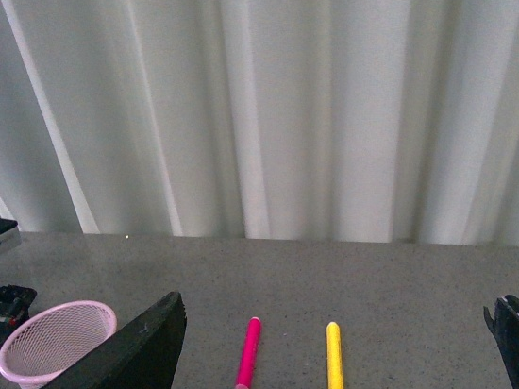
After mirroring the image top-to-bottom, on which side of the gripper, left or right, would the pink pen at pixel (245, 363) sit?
left

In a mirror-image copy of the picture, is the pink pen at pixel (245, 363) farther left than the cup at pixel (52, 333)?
yes

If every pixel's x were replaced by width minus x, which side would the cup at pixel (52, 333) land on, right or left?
right

